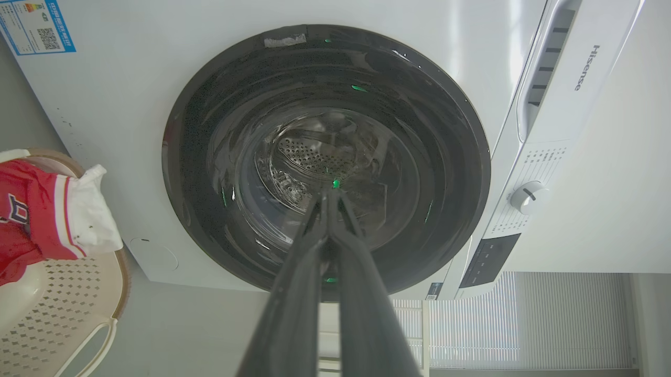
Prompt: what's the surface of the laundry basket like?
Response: It's covered in small holes.

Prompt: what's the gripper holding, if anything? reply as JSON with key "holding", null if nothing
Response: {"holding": null}

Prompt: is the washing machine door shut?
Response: Yes, it's shut.

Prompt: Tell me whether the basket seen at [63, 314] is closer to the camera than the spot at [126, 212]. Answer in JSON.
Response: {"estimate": true}

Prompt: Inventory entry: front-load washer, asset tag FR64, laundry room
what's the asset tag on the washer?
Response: The washer's asset tag is FR64.

